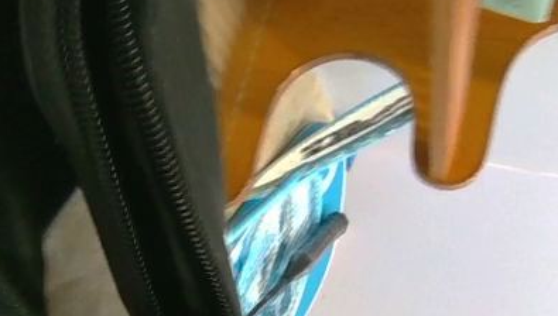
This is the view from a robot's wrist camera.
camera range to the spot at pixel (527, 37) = 37.7 cm
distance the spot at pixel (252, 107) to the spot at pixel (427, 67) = 11.1 cm
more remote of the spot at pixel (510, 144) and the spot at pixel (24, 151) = the spot at pixel (510, 144)
